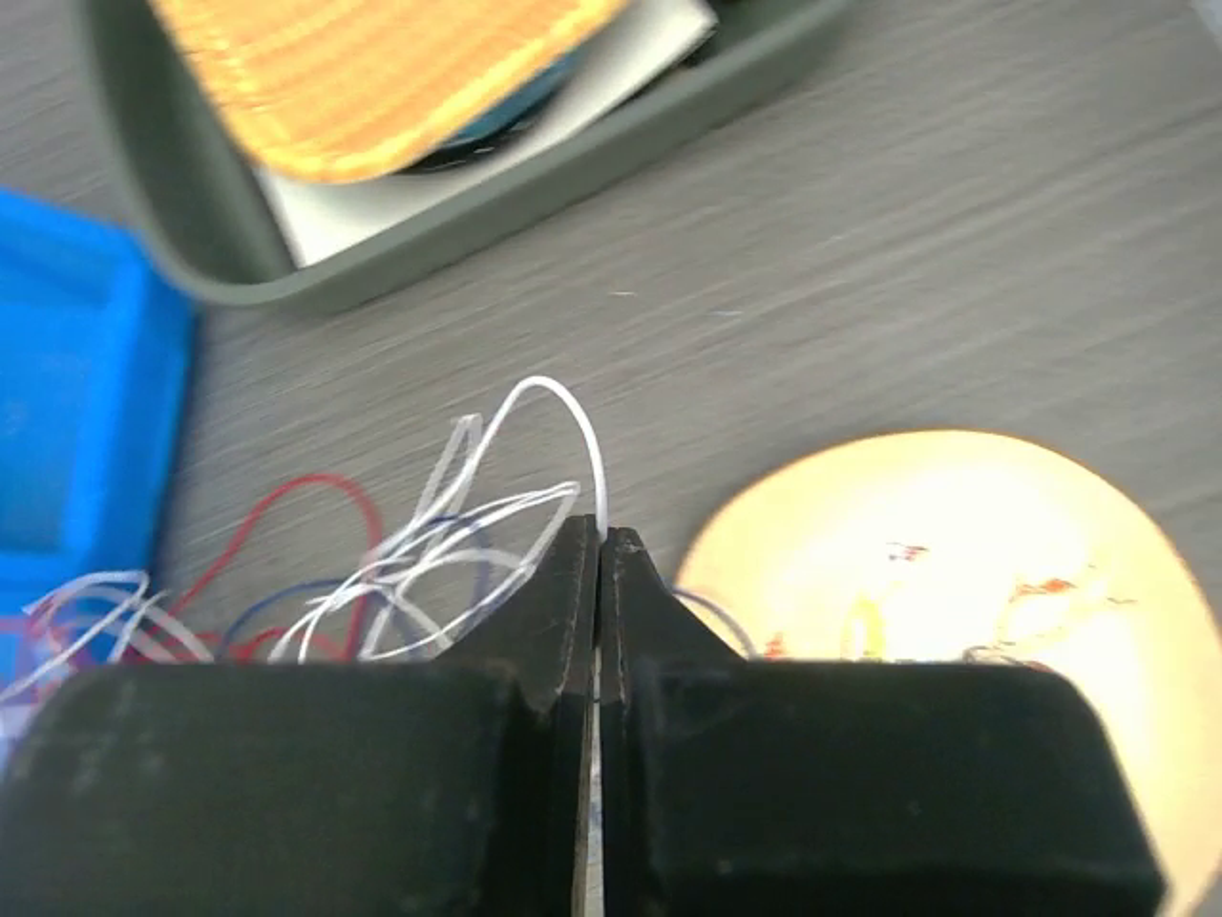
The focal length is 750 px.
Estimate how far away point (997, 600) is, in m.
0.284
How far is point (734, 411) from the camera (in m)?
0.323
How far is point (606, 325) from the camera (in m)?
0.340
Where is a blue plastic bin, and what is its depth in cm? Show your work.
Location: (111, 457)
Edges: (96, 222), (96, 570)
Size in pixels = 570 − 222 = 348 px
Actual size ≈ 14.4 cm
Depth = focal length × actual size ÷ size in pixels = 750 × 14.4 ÷ 348 = 31.0 cm
